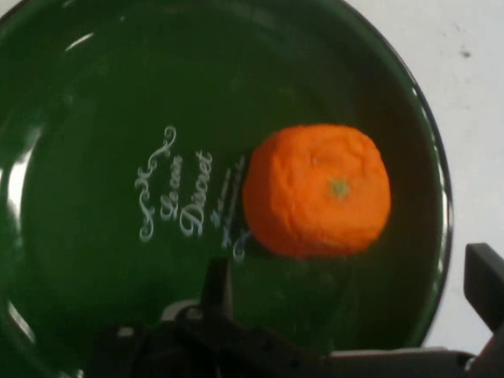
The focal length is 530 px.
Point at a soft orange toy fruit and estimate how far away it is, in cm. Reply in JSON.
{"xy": [317, 190], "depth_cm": 21.2}
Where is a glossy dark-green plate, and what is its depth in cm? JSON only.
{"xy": [81, 196], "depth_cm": 24.2}
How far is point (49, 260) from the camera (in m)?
0.235
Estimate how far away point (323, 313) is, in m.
0.250
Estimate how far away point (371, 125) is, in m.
0.263
